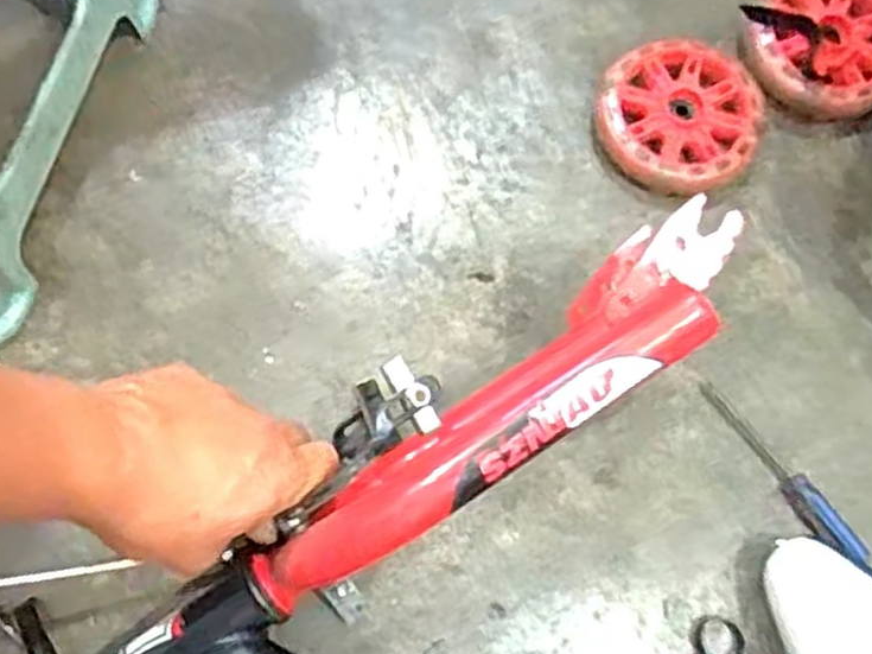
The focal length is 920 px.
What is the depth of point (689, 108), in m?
0.567
